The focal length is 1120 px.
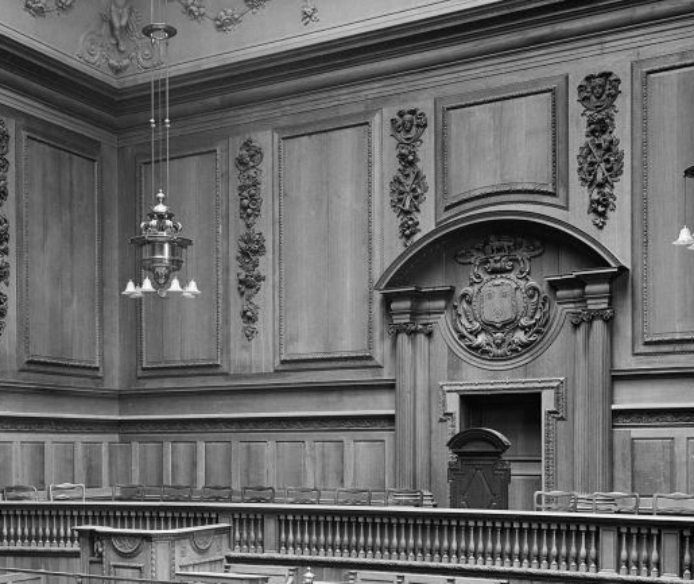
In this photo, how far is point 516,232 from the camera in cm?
1537

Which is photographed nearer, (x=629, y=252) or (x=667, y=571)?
(x=667, y=571)

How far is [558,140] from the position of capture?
15117mm

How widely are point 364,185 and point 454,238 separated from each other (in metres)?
1.63

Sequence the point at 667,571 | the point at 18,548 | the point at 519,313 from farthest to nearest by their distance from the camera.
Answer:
the point at 519,313
the point at 18,548
the point at 667,571

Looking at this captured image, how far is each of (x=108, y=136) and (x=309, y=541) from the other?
9037 millimetres

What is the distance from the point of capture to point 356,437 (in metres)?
16.0

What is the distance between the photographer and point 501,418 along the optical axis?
50.9 ft

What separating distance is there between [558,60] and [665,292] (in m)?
3.42

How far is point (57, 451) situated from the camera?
642 inches

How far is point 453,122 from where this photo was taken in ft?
52.2

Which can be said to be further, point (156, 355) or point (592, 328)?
point (156, 355)

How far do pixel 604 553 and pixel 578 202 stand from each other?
5.77 meters

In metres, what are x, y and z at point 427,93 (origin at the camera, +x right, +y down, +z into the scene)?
(1.13, -2.80, 16.11)

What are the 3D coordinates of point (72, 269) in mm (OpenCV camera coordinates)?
(-4266, -357, 17142)

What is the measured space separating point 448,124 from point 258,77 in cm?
320

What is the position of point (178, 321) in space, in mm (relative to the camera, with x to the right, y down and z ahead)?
(-2654, 467, 17538)

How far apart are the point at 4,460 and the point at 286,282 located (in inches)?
190

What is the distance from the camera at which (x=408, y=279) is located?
15.9 m

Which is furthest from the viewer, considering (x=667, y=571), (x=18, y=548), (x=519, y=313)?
(x=519, y=313)

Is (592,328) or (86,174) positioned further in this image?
(86,174)

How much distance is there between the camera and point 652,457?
1411cm

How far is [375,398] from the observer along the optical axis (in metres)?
16.0
